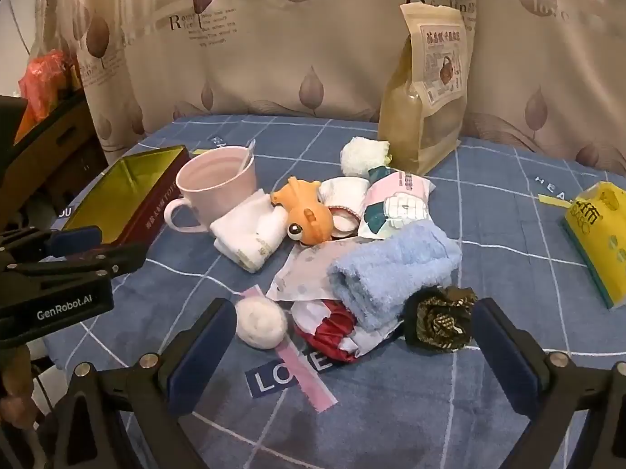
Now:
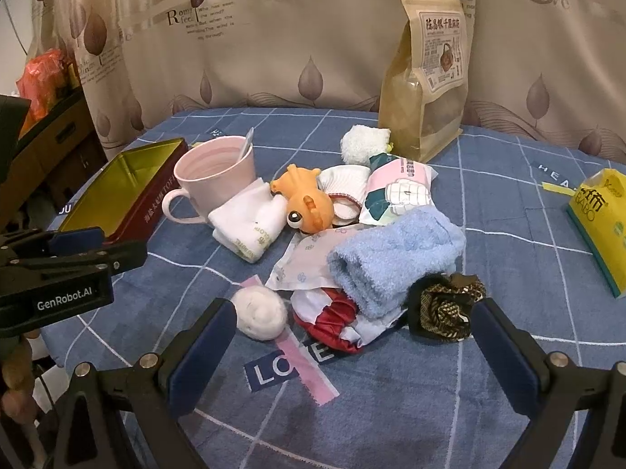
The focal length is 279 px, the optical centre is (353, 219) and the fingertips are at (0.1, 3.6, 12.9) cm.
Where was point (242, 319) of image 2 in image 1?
[243, 328]
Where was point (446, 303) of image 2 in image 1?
[441, 315]
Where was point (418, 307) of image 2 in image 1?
[414, 318]
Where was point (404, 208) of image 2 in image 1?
[402, 222]
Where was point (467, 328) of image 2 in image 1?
[461, 338]
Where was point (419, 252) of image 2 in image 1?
[416, 266]
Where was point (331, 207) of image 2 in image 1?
[330, 220]
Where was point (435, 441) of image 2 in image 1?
[430, 448]
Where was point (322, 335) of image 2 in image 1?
[321, 345]
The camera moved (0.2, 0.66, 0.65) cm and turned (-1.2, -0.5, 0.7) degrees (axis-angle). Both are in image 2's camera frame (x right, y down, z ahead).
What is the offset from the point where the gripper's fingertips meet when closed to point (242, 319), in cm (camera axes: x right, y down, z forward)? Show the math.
Match in image 1: (243, 328)
Lens distortion: too large to triangulate
Estimated depth ≈ 19.0 cm
Right of the camera ≈ -8.5 cm
Down from the camera ≈ 7.6 cm
From the fingertips = (right, down, depth) - fingertips = (-8.5, 7.6, 19.0) - (0.1, 3.6, 12.9) = (-8.6, 4.0, 6.1) cm
Would the fingertips close on that exact spot? no
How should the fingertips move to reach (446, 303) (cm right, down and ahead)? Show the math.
Match in image 1: (441, 315)
Lens distortion: small
Corrected for the turn = (441, 315) rotated by (1.2, 0.5, -0.7) degrees = (444, 308)
Disparity in y = 308 - 303 = 5 px, too small to triangulate
Estimated depth ≈ 19.5 cm
Right of the camera ≈ 6.9 cm
Down from the camera ≈ 6.3 cm
From the fingertips = (right, down, depth) - fingertips = (6.9, 6.3, 19.5) - (0.1, 3.6, 12.9) = (6.8, 2.7, 6.6) cm
Would the fingertips close on that exact spot? no
